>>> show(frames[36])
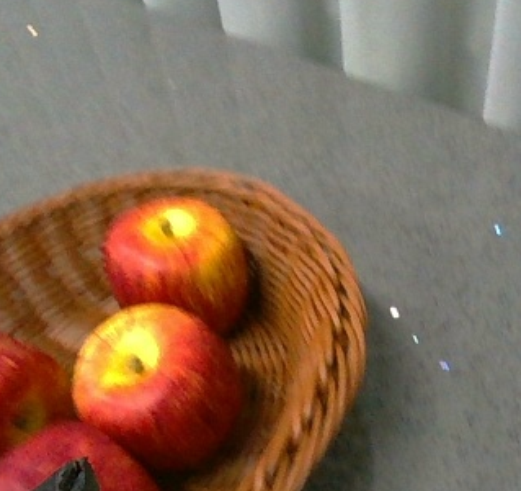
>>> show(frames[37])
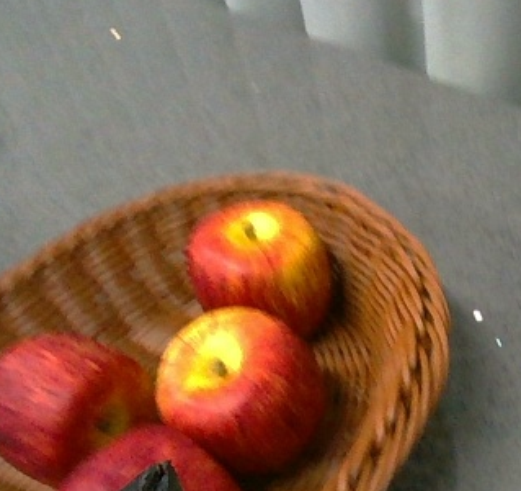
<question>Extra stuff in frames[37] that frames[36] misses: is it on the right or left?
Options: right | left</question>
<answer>left</answer>
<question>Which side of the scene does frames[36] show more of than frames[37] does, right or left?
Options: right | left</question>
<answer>right</answer>
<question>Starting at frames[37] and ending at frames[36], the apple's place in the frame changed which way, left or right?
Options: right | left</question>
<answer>left</answer>
